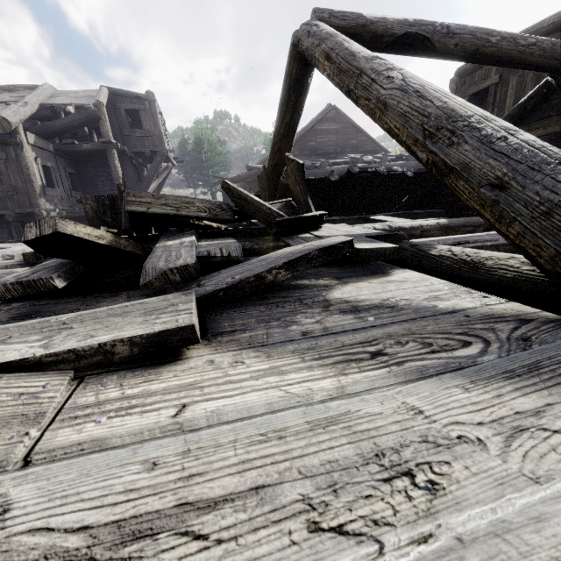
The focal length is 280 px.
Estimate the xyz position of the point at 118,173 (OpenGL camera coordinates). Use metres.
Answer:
(-7.93, 5.22, -13.75)

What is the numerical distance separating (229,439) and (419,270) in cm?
224

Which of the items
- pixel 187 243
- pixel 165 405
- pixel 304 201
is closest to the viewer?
pixel 165 405

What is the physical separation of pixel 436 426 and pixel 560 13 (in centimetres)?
1124

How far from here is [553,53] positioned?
15.4 ft

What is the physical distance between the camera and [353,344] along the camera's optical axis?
1.18 m

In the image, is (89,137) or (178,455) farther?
(89,137)

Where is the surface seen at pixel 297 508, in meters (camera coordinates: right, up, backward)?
(0.03, -0.45, -0.56)

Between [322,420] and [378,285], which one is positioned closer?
[322,420]

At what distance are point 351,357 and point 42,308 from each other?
1999 mm

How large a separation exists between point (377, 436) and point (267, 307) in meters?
1.02

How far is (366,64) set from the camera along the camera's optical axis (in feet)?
8.55

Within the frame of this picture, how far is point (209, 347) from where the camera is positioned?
1.22m

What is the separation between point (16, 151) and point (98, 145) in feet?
10.9

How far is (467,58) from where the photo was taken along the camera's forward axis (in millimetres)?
4641

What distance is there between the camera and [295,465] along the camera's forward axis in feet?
2.13

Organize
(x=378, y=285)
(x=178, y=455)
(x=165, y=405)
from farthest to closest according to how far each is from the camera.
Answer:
(x=378, y=285)
(x=165, y=405)
(x=178, y=455)

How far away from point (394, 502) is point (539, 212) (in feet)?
4.66

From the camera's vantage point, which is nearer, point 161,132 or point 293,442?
point 293,442

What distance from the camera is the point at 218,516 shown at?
1.80 feet

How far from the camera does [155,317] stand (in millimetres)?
1245

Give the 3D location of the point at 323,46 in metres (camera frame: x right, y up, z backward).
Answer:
(0.52, 2.77, -3.33)

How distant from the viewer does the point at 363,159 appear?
16562 millimetres
